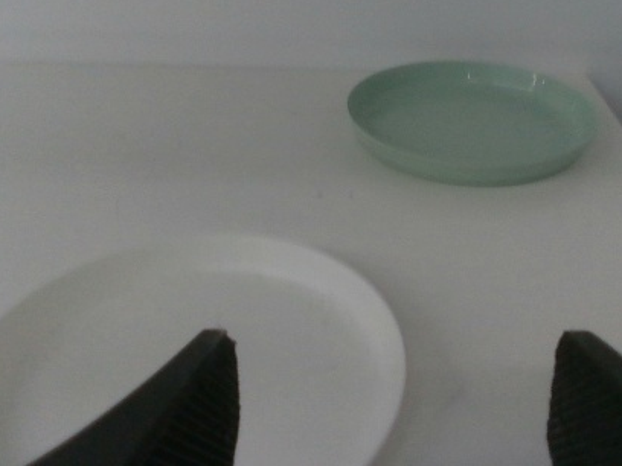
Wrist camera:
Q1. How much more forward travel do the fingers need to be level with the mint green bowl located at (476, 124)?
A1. around 0.422 m

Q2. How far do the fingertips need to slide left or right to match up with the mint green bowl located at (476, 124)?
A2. 0.082 m right

